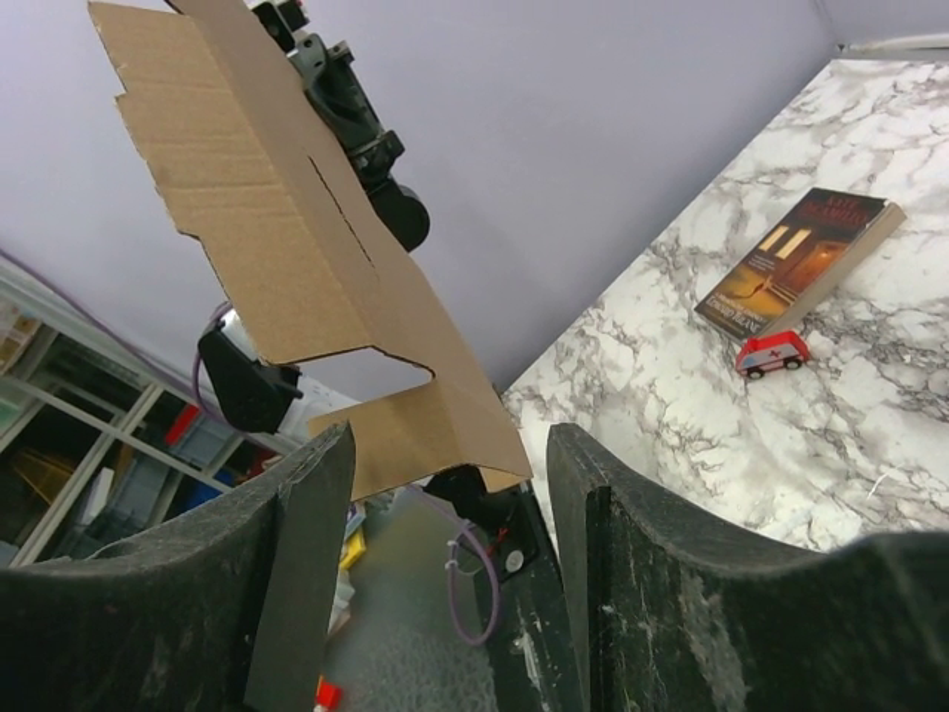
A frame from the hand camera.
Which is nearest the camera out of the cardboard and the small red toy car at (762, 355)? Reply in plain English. The cardboard, by the look of it.
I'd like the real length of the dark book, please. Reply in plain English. I'd guess 19.9 centimetres.
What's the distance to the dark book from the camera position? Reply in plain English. 61.8 centimetres or so.
